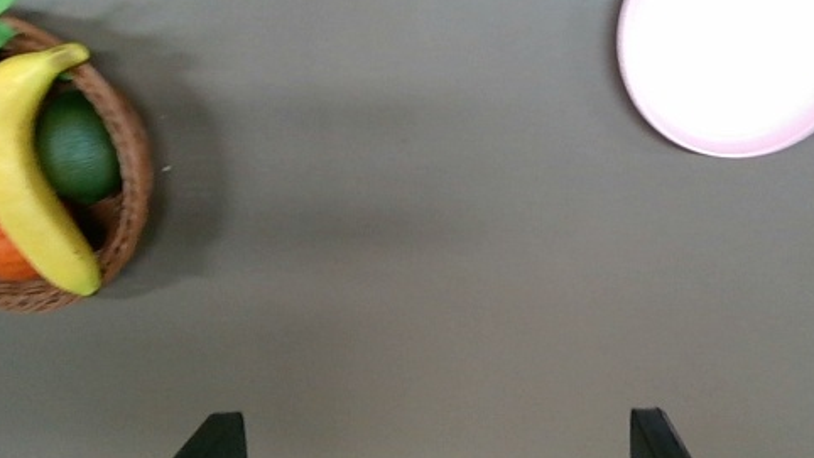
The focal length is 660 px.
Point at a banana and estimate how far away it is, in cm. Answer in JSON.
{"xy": [17, 193], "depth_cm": 47.9}
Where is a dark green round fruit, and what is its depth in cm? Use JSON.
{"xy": [78, 156], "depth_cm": 50.0}
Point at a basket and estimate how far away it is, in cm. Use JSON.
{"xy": [119, 215], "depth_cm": 56.2}
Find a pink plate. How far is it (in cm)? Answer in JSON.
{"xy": [745, 12], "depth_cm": 52.4}
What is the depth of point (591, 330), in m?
0.607
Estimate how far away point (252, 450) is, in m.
0.648
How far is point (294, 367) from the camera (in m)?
0.625
